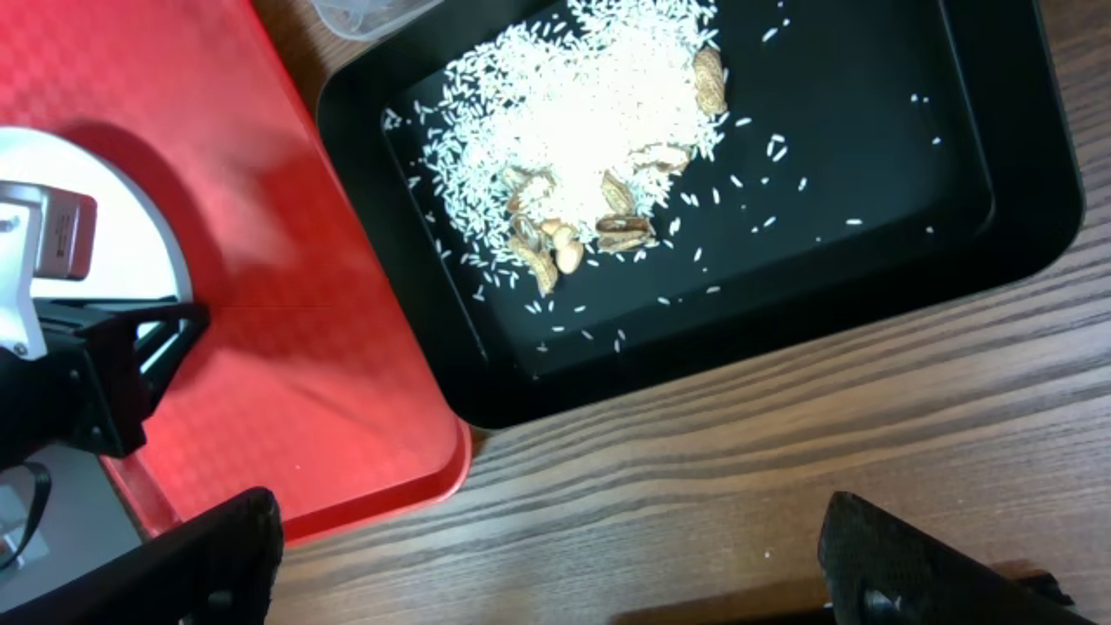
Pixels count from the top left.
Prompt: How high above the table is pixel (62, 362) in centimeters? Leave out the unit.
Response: 10.4

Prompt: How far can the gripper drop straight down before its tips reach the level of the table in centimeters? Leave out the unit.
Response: 19.7

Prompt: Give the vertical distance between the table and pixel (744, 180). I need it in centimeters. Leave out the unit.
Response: 0.0

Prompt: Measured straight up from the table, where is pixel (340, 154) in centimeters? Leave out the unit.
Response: 2.8

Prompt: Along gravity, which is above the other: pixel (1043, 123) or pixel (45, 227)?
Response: pixel (45, 227)

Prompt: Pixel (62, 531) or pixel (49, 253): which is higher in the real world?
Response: pixel (49, 253)

